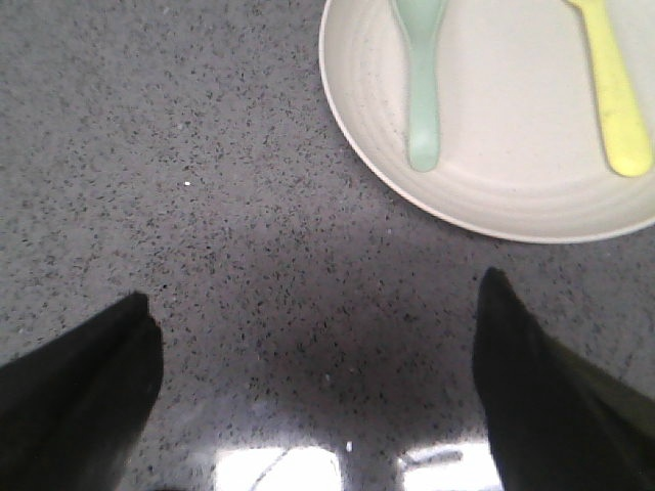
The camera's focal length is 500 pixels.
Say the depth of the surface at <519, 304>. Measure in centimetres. Estimated at 9.6 centimetres.
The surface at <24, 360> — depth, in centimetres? The depth is 7.6 centimetres.
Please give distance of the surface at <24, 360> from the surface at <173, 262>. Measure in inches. About 8.4 inches.
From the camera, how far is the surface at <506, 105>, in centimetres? Roughly 29.5 centimetres.
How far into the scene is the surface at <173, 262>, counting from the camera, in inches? 11.2 inches from the camera.
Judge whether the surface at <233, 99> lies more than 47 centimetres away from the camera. Nope
